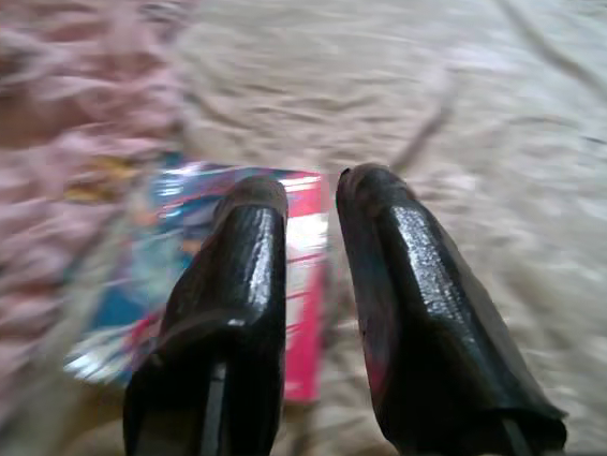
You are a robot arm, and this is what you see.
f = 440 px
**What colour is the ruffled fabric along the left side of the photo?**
Pink

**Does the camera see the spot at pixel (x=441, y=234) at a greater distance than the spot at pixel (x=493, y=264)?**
no

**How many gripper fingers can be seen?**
Two

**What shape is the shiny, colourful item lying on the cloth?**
It is roughly rectangular.

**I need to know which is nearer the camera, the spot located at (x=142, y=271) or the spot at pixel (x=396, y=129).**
I'd say the spot located at (x=142, y=271).

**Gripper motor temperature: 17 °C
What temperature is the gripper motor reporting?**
The gripper motor is reporting 17 °C.

